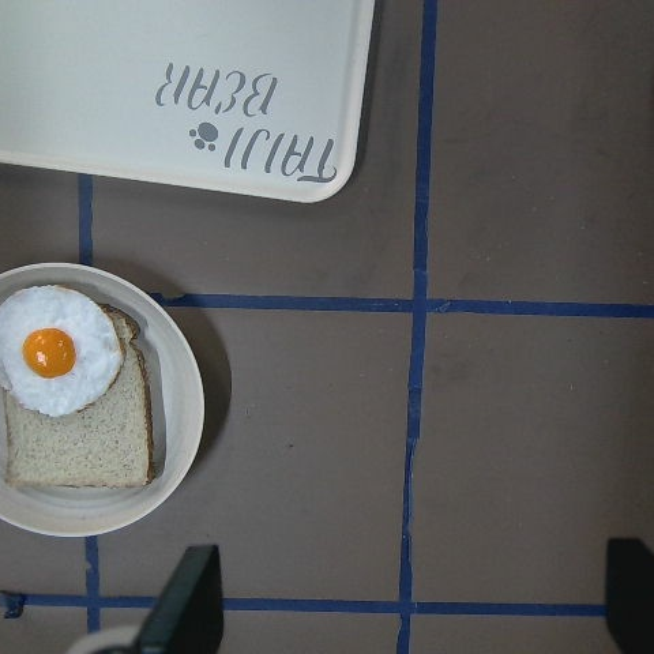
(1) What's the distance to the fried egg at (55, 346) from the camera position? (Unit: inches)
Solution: 17.2 in
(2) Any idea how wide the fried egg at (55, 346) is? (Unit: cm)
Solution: 9.2 cm
